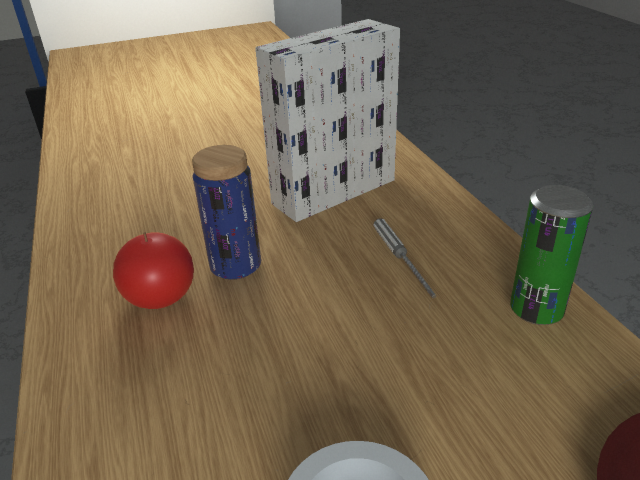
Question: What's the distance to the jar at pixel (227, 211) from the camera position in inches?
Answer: ~23.6 in.

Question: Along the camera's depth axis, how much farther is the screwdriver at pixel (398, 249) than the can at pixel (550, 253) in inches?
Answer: ~5.6 in.

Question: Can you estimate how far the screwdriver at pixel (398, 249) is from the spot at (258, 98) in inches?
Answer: ~22.2 in.

